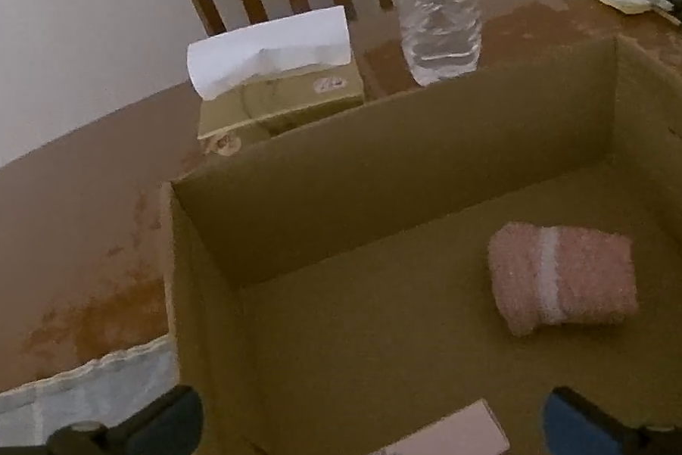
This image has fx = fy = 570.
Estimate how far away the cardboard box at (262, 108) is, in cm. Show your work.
Actual span ≈ 13.2 cm
Edge pixels: (198, 134), (358, 72)
Apparent span = √((358 - 198)² + (134 - 72)²) = 172 px
Distance = focal length × actual span / apparent span = 570 × 13.2 / 172 = 43.7 cm
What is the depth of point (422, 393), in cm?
30.4
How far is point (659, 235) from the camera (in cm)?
33.7
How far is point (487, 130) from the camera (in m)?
0.33
